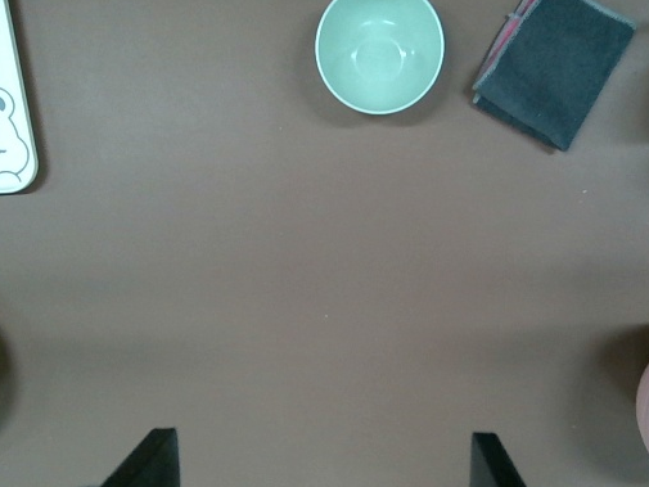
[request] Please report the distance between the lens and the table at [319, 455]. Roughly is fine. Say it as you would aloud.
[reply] fifty-eight centimetres
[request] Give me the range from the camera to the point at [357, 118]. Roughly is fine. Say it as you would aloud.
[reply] fifty-two centimetres
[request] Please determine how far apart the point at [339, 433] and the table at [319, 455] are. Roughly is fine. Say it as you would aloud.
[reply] four centimetres
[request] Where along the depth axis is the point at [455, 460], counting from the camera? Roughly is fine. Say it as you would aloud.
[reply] fifty-seven centimetres
